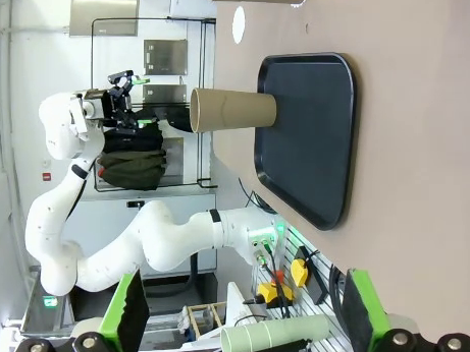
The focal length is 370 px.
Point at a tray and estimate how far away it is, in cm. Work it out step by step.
Location: (302, 153)
Edge pixels: (300, 214), (309, 54)
Apparent size = sqrt((309 - 300)^2 + (214 - 54)^2) = 160 px
Physical size: about 26.5 cm
Distance from the camera = focal length * physical size / apparent size = 370 * 26.5 / 160 = 61.3 cm
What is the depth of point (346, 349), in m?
0.760
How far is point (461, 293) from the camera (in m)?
0.308
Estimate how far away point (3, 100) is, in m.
3.459
